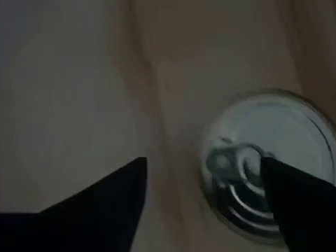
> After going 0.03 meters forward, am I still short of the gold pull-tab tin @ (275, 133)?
yes
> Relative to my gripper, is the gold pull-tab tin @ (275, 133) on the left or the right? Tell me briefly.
From what I can see, right.
